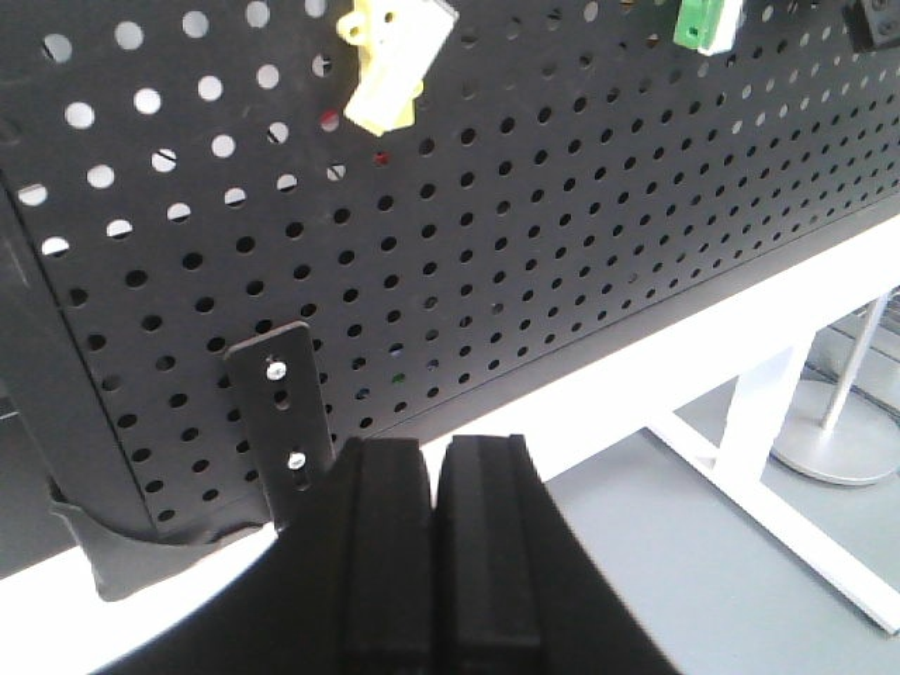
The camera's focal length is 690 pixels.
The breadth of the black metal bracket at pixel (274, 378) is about 1 in.
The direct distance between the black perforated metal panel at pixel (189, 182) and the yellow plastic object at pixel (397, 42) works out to 3 in.
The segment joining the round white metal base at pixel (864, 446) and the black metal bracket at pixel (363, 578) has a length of 62 in.
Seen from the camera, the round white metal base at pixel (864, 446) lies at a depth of 54 in.
